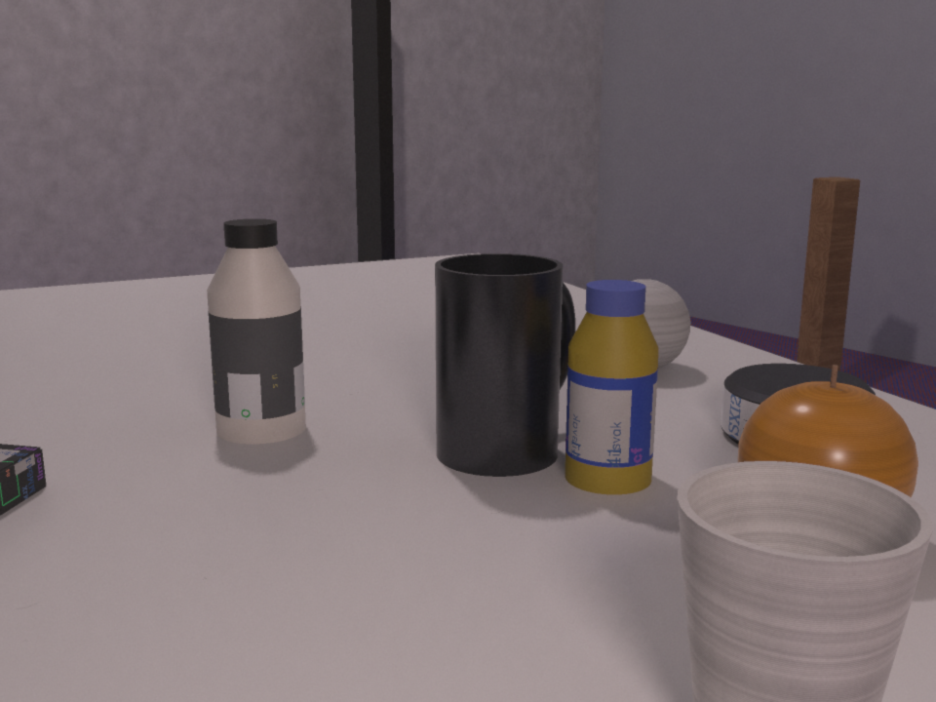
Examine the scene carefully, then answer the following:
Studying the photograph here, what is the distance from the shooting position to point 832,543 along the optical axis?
0.32 m

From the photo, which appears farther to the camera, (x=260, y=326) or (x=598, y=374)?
(x=260, y=326)

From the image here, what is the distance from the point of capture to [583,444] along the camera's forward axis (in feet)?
1.67

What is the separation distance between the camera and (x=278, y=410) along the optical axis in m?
0.58

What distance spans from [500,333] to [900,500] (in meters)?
0.25

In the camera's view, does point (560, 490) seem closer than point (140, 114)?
Yes

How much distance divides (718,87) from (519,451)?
3.85 metres

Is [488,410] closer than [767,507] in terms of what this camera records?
No

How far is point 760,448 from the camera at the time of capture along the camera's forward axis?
0.44 metres

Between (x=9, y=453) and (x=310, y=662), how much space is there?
234 millimetres

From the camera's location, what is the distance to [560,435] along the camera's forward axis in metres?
0.60

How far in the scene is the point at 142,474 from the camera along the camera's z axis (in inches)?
21.10

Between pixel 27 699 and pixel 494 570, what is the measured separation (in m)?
0.19

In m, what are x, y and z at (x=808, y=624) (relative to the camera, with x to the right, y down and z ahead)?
(0.092, 0.074, 0.269)

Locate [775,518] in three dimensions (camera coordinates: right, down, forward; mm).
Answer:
(102, 55, 329)

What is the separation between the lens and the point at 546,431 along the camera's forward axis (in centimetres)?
53.9

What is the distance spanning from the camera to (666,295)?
0.70 metres
